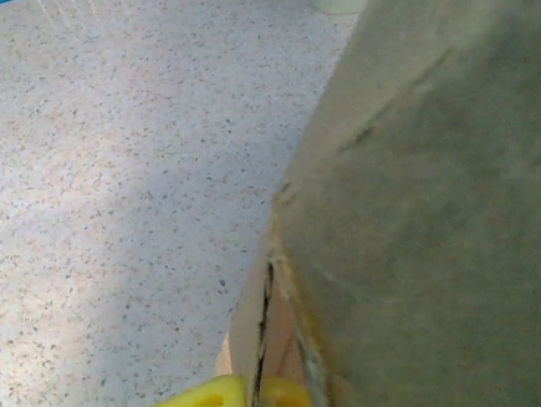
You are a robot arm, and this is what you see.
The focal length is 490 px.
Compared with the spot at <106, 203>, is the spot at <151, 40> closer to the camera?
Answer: No
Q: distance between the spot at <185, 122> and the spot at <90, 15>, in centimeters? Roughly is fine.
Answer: Estimated: 20cm.
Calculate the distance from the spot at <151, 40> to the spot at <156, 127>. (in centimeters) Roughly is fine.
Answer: 11cm
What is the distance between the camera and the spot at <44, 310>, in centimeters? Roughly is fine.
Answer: About 31cm from the camera.
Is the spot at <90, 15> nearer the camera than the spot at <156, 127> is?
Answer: No
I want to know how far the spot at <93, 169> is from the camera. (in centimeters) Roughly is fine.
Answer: Its depth is about 38cm.
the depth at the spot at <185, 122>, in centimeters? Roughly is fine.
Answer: 40cm from the camera.
